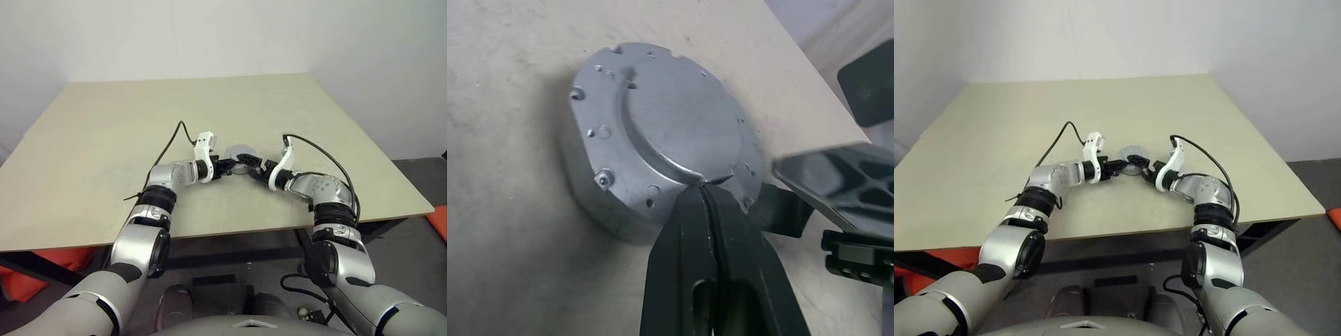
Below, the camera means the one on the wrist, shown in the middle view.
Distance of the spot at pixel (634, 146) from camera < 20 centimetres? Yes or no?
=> yes
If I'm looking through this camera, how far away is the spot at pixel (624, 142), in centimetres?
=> approx. 10.4 centimetres
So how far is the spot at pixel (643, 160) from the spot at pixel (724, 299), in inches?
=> approx. 2.3 inches
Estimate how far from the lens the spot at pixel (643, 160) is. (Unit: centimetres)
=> approx. 10.5 centimetres
